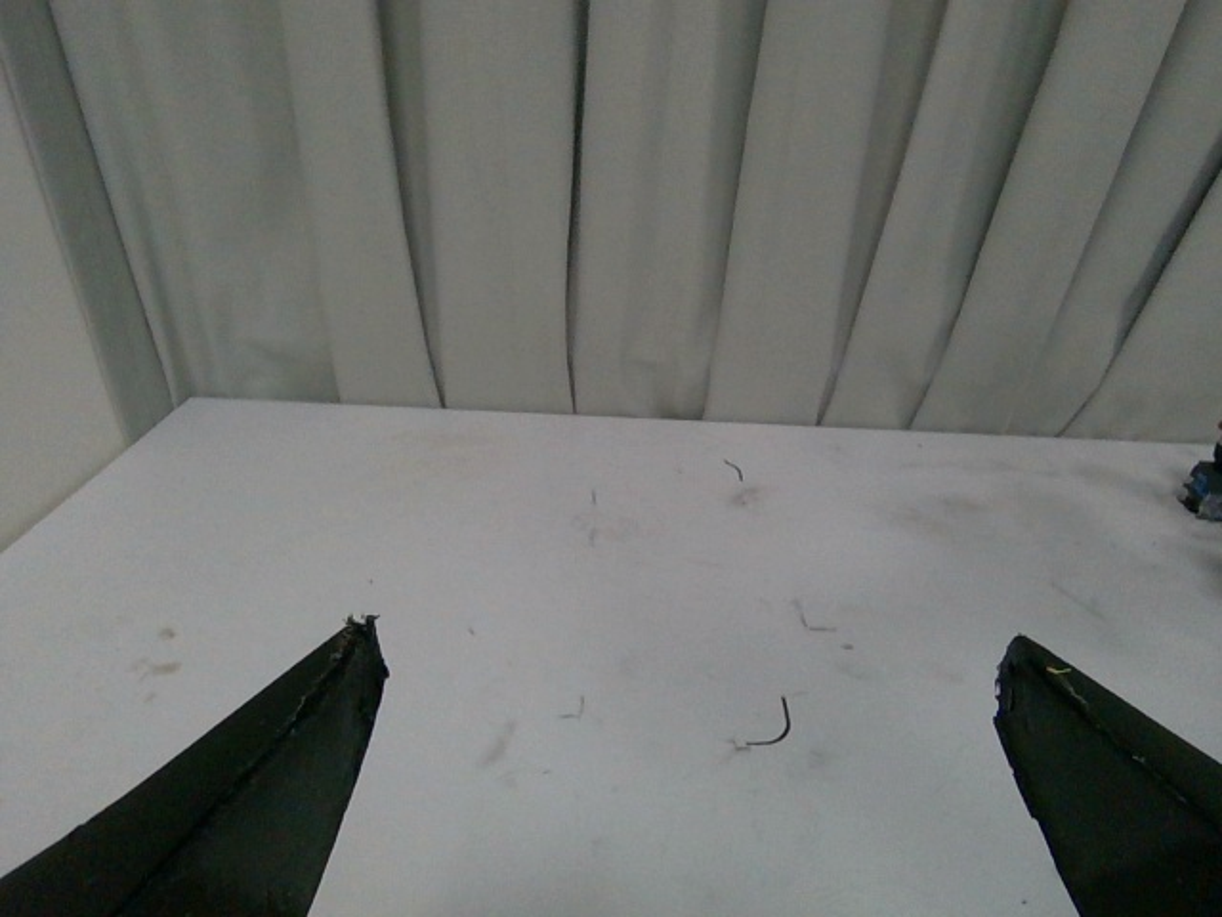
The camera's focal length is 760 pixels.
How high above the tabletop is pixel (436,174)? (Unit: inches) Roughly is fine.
9 in
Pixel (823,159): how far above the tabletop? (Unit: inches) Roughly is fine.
10 in
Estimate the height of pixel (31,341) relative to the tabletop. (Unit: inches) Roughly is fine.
5 in
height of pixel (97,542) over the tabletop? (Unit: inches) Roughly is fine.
0 in
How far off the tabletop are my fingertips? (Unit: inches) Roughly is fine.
10 in
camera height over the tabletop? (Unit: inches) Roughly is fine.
13 in
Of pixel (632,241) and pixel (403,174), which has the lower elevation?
pixel (632,241)
